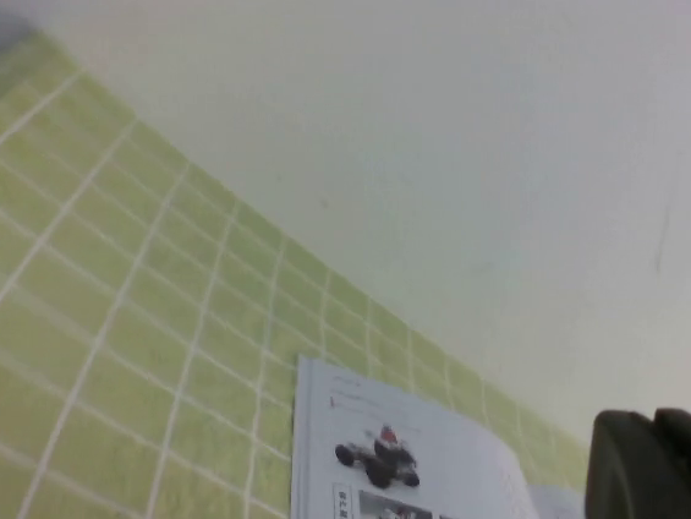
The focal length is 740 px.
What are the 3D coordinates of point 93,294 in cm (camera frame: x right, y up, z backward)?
(-13.8, -1.9, -40.9)

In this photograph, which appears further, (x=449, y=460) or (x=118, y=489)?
(x=449, y=460)

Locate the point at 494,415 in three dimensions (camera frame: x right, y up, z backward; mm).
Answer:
(136, -142, -666)

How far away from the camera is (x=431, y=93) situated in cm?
55.9

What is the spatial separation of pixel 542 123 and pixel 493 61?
6.2 centimetres

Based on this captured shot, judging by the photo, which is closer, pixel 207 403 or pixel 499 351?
pixel 207 403

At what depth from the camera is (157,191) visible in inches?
21.38

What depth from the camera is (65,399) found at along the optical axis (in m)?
0.341

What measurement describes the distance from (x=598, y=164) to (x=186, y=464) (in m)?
0.394

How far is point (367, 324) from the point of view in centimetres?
62.9

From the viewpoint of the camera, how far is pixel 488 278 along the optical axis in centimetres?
63.0

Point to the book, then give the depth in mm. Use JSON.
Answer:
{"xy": [388, 466], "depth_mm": 475}

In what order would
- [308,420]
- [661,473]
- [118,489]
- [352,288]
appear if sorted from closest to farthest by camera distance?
1. [661,473]
2. [118,489]
3. [308,420]
4. [352,288]

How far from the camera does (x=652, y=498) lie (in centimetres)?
8.2

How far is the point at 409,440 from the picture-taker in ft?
1.708

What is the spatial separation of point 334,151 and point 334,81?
0.176 feet

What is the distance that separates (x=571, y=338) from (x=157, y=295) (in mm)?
381

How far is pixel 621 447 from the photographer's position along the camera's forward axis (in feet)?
0.314
